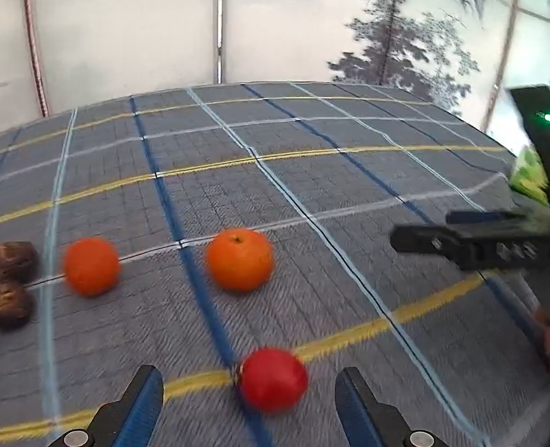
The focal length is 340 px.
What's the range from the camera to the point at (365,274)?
22.9 centimetres
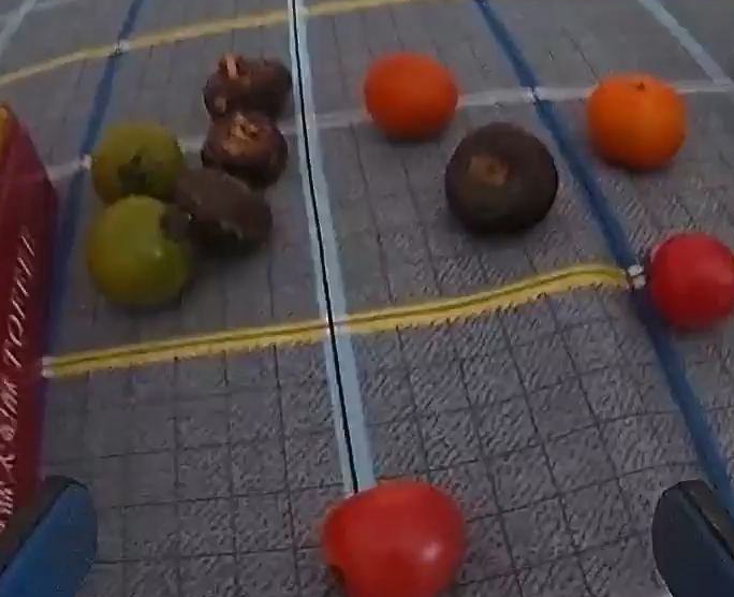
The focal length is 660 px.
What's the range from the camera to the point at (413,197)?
27.1 centimetres
